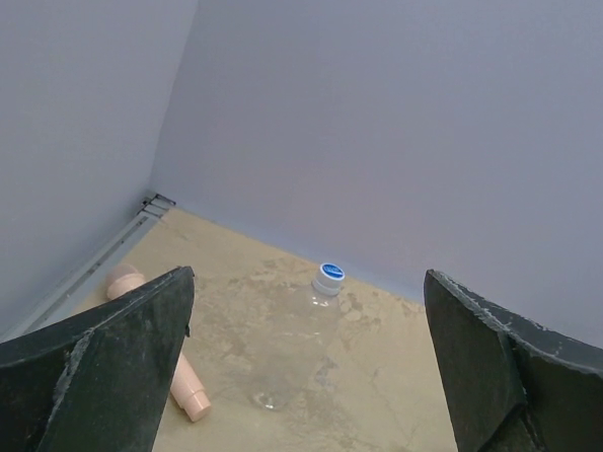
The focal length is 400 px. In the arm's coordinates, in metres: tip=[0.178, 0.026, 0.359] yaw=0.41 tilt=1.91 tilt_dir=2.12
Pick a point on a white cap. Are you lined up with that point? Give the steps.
White cap: pixel (329, 277)
Where the gripper would land if it went straight down: below the picture
Gap right in the picture ≈ 0.072 m
Gap up in the picture ≈ 0.223 m
Picture right, in the arm's axes = (cos(yaw), sin(yaw)) = (cos(0.41), sin(0.41)) = (0.917, 0.399)
Picture up, in the arm's axes = (-sin(yaw), cos(yaw)) = (-0.399, 0.917)
Move = gap right · picture right + gap up · picture up = 0.072 · (0.917, 0.399) + 0.223 · (-0.399, 0.917) = (-0.023, 0.233) m
New position = tip + move = (0.178, 0.026) + (-0.023, 0.233) = (0.155, 0.259) m
Length of the move = √((-0.023)² + 0.233²) = 0.234 m
Lined up (within 0.02 m)? 0.234 ≥ 0.02, so no
